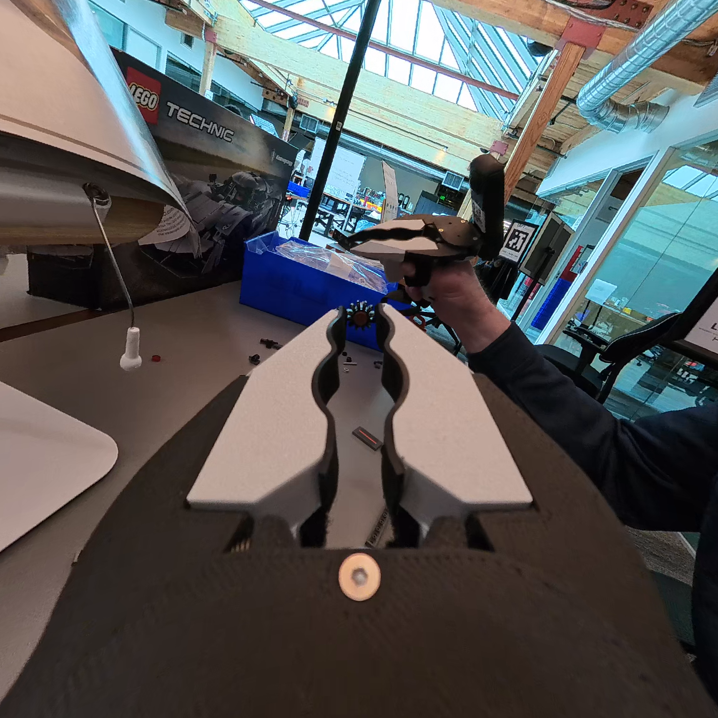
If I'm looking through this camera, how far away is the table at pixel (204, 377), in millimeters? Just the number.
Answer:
359
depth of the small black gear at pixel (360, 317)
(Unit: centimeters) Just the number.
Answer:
14.3
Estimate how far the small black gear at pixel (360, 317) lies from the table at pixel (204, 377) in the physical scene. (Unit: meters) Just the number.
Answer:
0.274
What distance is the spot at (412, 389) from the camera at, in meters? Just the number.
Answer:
0.090
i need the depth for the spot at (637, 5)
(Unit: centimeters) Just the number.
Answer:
276.9
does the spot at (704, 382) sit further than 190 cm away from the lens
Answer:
Yep.
